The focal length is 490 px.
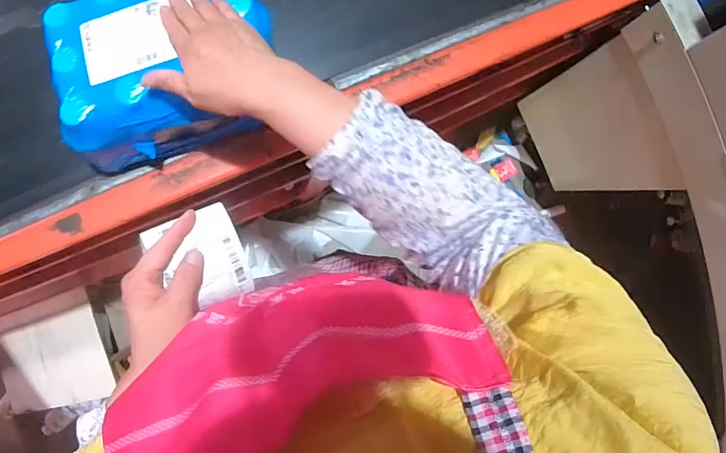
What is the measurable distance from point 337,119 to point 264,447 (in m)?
0.255

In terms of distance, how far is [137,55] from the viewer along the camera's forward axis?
423 mm

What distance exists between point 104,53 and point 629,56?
0.996m

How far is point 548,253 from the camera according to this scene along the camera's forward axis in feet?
0.964

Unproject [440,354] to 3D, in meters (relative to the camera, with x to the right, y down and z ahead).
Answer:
(0.044, 0.069, 0.256)

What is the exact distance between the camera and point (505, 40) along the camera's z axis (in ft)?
2.237

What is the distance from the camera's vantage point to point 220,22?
41.1 cm

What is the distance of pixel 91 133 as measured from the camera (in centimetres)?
44.1

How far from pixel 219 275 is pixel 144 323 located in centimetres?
8.4

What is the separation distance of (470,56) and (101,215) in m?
0.542

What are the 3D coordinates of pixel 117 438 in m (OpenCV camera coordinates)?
(-0.140, 0.137, 0.254)

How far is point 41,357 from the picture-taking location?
113.5cm

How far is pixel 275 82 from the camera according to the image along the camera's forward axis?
38.6 cm

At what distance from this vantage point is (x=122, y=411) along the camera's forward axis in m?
0.275

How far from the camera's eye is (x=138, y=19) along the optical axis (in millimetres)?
428

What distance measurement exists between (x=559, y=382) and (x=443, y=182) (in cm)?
18.4

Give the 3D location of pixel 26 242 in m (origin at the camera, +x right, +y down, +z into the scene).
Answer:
(-0.428, 0.034, 0.525)
